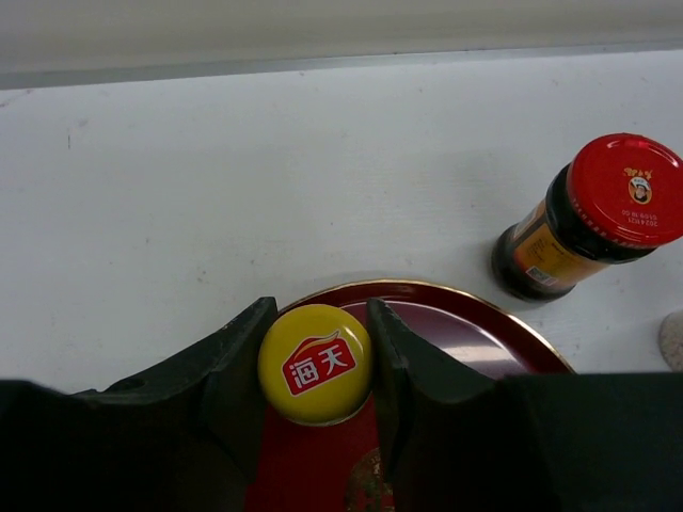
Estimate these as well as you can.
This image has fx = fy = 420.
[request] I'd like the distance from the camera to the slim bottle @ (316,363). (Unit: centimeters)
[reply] Around 11.1 centimeters.
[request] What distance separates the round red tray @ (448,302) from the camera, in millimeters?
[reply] Around 315 millimeters.
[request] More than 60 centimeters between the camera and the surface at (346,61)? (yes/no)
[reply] No.
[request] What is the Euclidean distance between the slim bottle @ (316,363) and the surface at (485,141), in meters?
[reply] Around 0.338 meters.
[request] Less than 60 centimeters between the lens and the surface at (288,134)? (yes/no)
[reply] Yes.
